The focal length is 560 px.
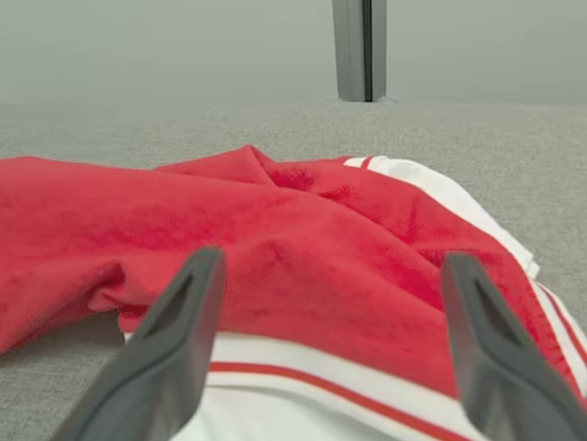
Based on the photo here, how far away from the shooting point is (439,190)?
23.6cm

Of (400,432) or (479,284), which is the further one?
(400,432)

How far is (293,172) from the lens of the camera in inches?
9.70

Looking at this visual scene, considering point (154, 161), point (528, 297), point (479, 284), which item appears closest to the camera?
point (479, 284)

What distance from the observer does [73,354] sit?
225mm

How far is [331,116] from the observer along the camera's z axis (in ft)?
1.337

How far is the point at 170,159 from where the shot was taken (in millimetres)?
363

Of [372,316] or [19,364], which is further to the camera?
[19,364]

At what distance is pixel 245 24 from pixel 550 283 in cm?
59.2

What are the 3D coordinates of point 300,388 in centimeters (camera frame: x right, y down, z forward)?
(0.2, 5.7, 18.6)

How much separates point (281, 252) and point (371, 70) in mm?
594

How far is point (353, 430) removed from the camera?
18.2cm

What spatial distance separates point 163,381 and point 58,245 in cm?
19.1

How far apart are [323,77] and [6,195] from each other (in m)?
0.530

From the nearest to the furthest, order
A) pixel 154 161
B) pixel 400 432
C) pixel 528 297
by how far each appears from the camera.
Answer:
pixel 400 432 < pixel 528 297 < pixel 154 161

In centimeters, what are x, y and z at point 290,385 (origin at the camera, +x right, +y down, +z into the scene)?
(-0.1, 5.6, 18.7)

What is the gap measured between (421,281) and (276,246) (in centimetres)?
5.0

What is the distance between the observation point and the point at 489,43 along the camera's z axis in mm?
662

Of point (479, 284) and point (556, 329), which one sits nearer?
point (479, 284)

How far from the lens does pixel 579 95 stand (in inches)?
26.19

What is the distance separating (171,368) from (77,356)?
0.162 metres

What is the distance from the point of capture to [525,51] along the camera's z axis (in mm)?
655

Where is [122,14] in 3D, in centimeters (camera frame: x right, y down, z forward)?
(-22.5, -27.2, 75.7)
